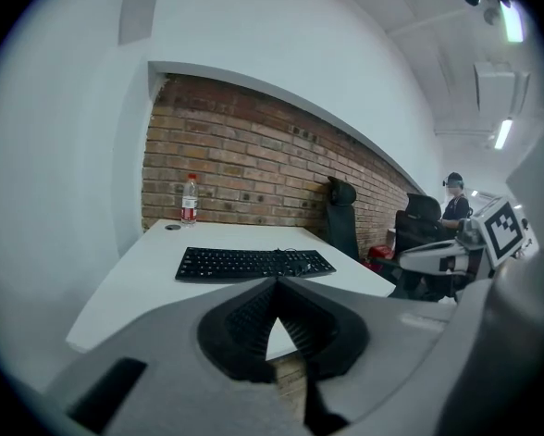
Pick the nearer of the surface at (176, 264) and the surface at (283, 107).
I'd say the surface at (176, 264).
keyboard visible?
yes
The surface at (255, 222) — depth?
About 74.9 cm from the camera.
